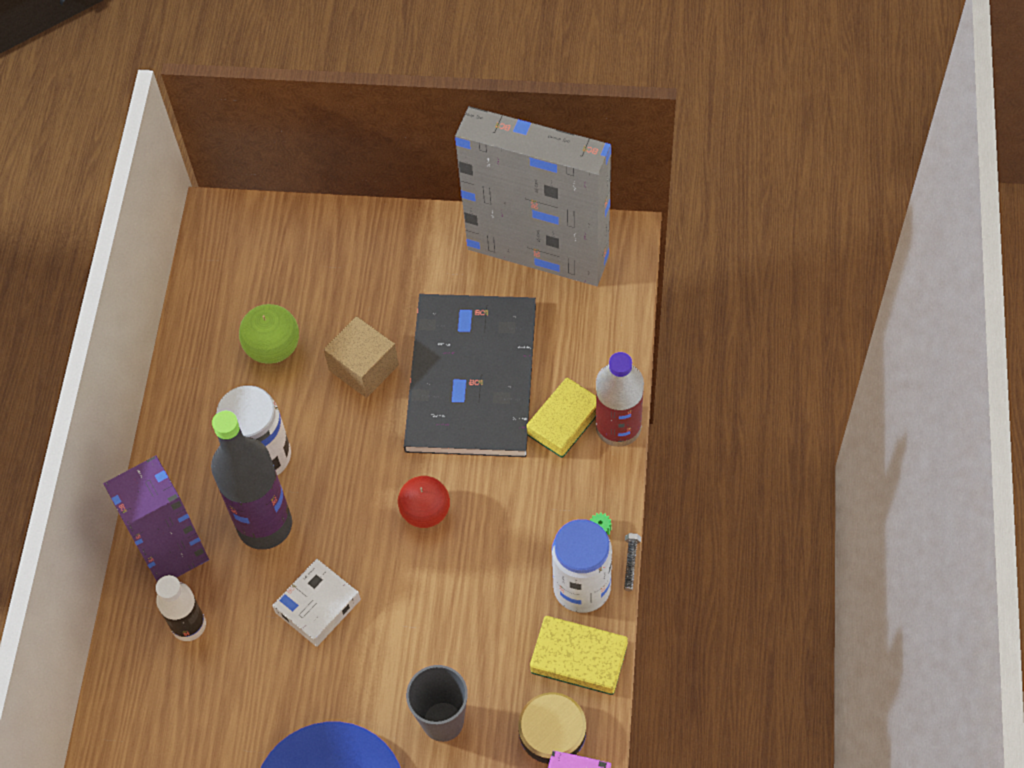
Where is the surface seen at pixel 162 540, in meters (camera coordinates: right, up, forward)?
(-0.447, -0.200, 2.272)

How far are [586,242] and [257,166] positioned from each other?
1.922 ft

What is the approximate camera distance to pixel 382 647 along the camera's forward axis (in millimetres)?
2316

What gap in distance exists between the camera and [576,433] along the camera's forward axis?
2428 millimetres

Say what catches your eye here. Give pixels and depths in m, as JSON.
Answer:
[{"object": "box", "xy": [316, 602], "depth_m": 2.320}, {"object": "sponge", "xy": [579, 655], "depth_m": 2.270}]

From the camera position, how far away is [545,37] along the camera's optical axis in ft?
12.62

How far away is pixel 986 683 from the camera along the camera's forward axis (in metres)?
1.80

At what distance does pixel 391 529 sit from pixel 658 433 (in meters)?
1.08

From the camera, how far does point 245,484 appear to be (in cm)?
222.1

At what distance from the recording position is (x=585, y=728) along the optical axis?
2221mm

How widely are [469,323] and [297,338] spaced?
0.24 metres

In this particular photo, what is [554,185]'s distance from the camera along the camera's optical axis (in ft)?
7.81

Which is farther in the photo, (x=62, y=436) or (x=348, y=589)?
(x=348, y=589)

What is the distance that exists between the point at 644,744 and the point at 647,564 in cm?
33.8

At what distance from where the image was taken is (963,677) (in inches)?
75.85

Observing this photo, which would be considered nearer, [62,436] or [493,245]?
[62,436]

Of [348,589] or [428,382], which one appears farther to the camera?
[428,382]

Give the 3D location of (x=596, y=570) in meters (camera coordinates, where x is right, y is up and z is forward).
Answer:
(0.106, -0.233, 2.219)
